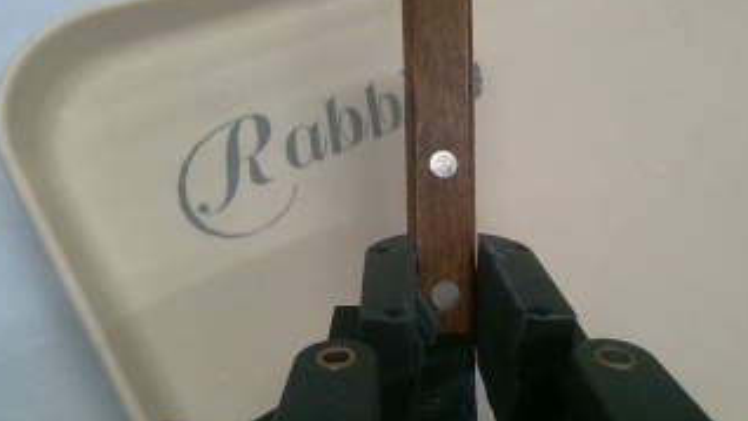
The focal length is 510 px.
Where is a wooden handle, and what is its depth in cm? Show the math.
Pixel: (443, 97)
Opposite edges: (408, 164), (474, 162)
Size in the image = √((474 - 408)² + (164 - 162)²) = 66 px
True size ≈ 1.3 cm
Depth = focal length × true size / size in the image = 510 × 1.3 / 66 = 10.0 cm
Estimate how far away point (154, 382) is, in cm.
11.3
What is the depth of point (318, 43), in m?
0.153
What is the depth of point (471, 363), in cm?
9.7
